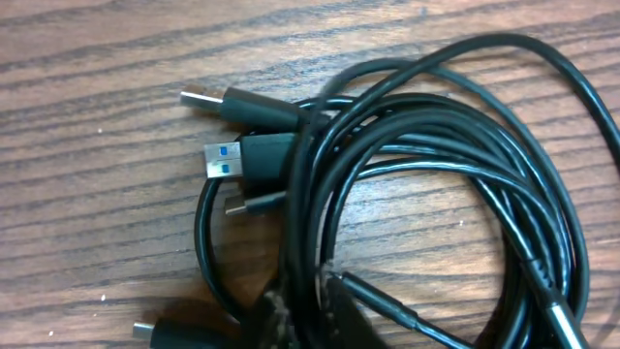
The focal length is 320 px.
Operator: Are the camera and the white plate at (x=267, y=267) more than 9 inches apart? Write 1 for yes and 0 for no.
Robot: No white plate in view, so I can't say.
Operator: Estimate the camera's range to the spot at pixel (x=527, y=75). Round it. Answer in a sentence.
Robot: I'd say 5 inches.
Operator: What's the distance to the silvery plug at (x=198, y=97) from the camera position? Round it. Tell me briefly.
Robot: Roughly 4 inches.
